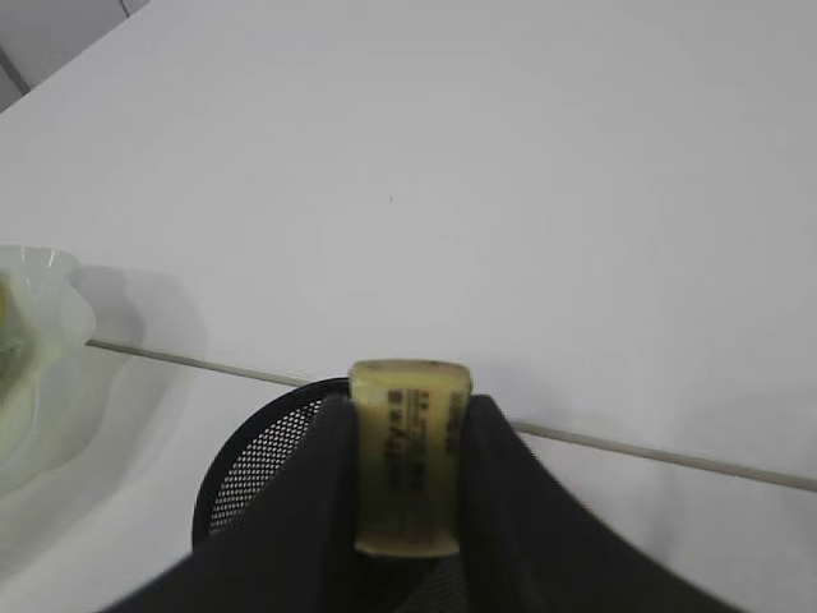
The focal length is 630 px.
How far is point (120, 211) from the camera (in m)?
0.525
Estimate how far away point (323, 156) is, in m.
0.518
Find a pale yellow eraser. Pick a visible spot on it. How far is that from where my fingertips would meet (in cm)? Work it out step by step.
Where the fingertips would meet: at (405, 413), depth: about 12.1 cm
Pale yellow eraser: at (410, 401), depth: about 10.3 cm
Forward = object depth - fingertip depth = 10.3 - 12.1 = -1.8 cm
Right of the fingertips: about 0.1 cm
Down from the fingertips: about -0.6 cm
Total distance = sqrt(forward^2 + right^2 + down^2) = sqrt((-1.8)^2 + 0.1^2 + (-0.6)^2) = 1.9 cm
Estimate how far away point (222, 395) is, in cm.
36.1
